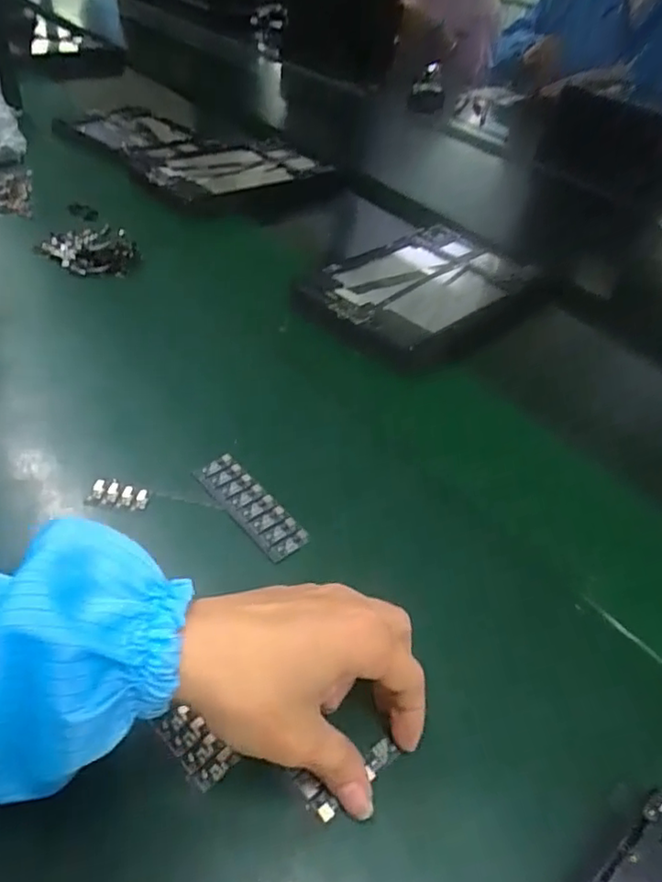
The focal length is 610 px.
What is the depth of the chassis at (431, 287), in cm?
61.5
